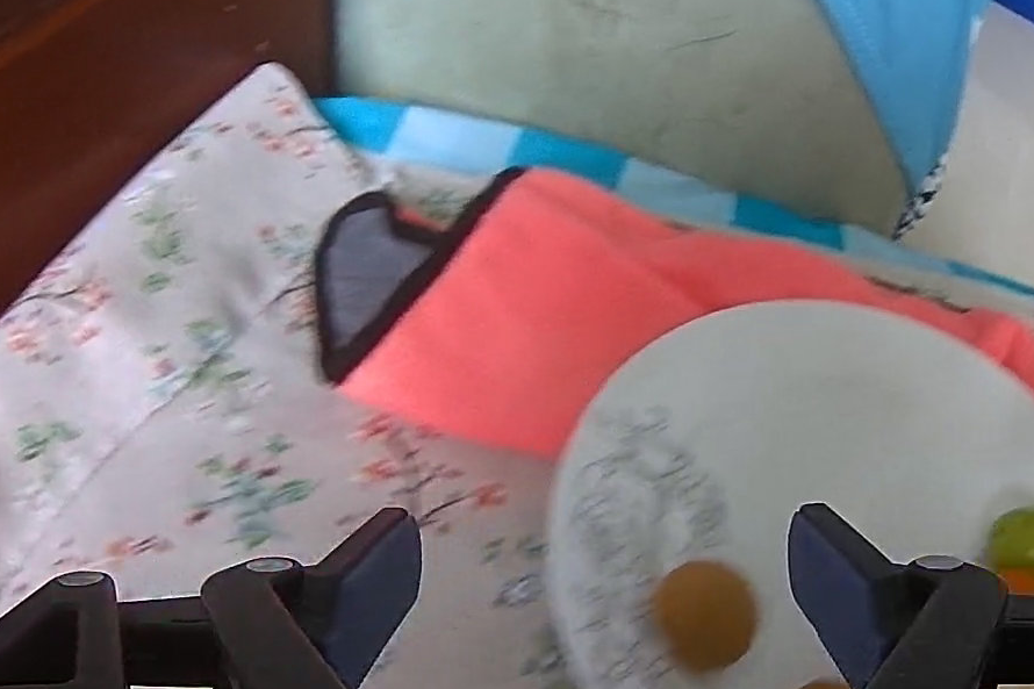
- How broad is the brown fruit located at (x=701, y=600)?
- around 27 mm
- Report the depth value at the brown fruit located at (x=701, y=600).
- around 223 mm
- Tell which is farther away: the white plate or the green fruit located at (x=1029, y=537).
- the white plate
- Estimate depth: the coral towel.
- around 286 mm
